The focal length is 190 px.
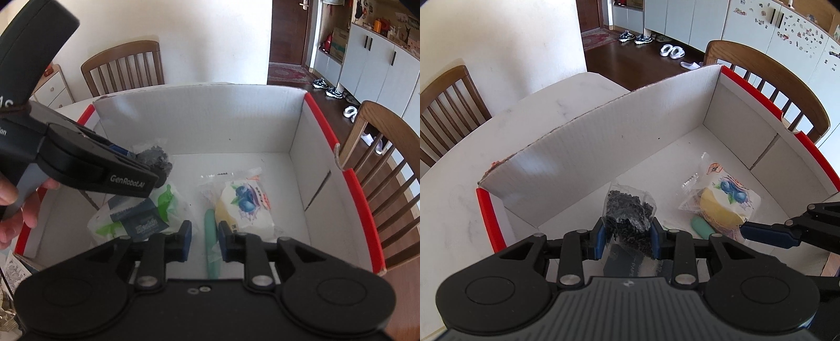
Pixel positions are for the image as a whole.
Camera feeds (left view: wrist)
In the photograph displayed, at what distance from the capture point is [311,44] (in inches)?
74.25

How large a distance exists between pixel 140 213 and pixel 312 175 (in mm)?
186

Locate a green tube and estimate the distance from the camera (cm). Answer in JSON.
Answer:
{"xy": [211, 236], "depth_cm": 20.0}

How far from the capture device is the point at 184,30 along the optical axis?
2.611 ft

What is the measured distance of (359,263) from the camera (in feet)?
0.316

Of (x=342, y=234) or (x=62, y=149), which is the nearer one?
(x=62, y=149)

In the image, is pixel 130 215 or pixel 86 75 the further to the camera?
pixel 86 75

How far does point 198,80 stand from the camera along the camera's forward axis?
1.045 m

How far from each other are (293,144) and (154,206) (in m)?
0.202

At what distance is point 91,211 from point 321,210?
0.864 feet

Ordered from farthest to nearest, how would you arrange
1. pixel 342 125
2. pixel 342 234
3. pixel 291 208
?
1. pixel 342 125
2. pixel 291 208
3. pixel 342 234

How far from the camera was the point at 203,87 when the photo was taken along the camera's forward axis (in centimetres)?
20.3

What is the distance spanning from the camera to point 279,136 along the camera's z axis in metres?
0.250

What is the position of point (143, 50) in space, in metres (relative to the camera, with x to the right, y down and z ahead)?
(-0.319, -0.668, 0.814)

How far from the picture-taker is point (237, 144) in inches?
10.52

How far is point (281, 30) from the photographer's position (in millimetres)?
1890

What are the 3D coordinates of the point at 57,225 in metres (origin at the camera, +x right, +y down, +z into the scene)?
(-0.147, 0.046, 0.150)

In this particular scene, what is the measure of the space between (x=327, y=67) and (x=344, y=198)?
2620mm
